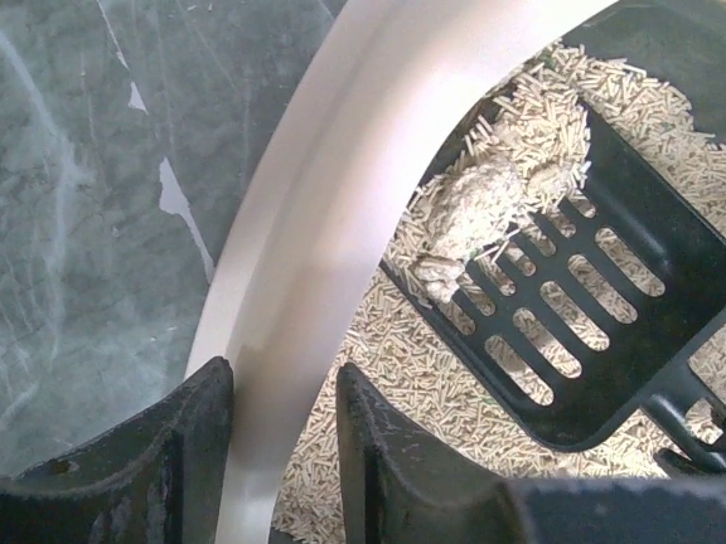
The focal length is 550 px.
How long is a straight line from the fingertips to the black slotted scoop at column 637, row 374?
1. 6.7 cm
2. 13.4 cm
2. 13.4 cm
